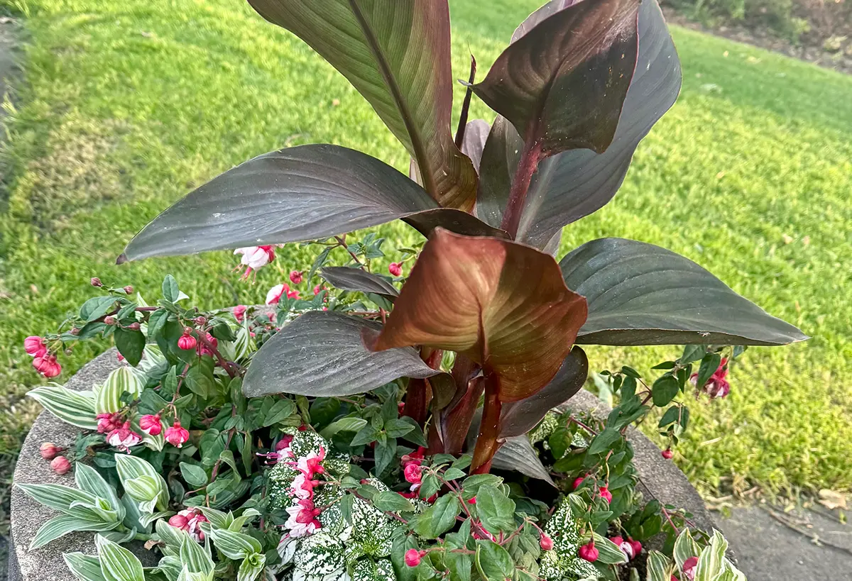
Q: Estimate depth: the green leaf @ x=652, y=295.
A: ~23.6 inches
